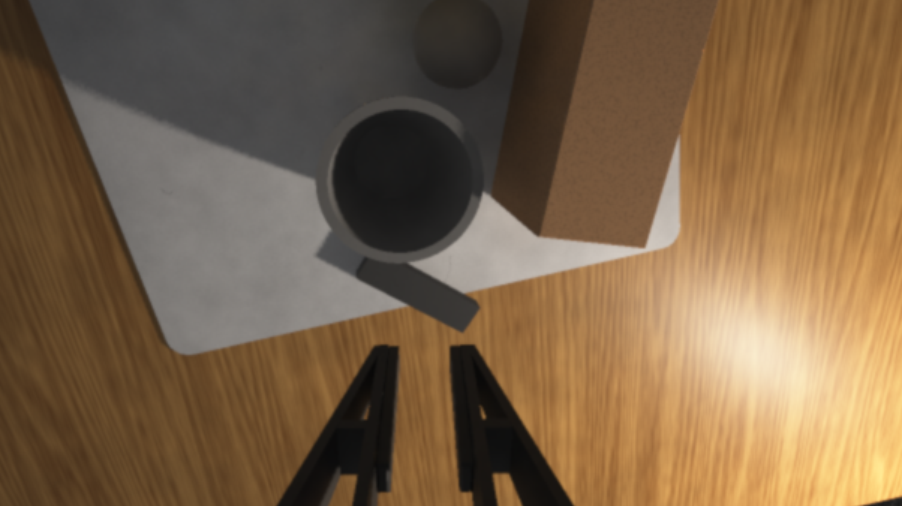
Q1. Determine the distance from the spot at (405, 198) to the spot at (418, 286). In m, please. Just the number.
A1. 0.052

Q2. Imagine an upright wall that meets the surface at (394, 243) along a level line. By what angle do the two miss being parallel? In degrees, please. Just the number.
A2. 4

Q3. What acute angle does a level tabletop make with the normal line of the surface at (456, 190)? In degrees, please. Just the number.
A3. 8

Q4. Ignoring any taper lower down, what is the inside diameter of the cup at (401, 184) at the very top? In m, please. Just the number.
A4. 0.062

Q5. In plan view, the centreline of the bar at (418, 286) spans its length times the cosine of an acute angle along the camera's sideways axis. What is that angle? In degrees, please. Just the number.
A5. 33

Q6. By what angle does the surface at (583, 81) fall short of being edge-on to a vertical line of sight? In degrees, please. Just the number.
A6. 89

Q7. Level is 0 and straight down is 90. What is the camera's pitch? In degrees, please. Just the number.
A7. 67

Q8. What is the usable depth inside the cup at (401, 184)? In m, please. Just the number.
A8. 0.059

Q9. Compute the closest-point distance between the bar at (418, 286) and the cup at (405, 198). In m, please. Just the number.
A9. 0.021

